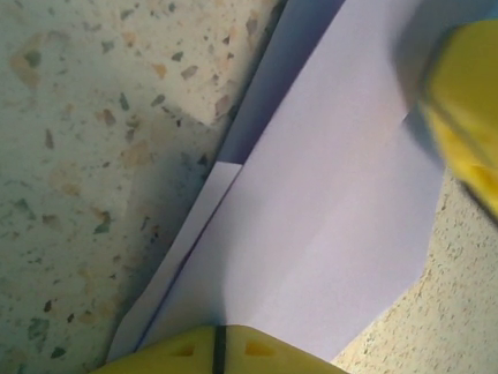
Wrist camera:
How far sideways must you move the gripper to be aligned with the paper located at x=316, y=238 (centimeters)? Right: 2 cm.
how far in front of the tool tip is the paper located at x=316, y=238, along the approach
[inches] 1 in.
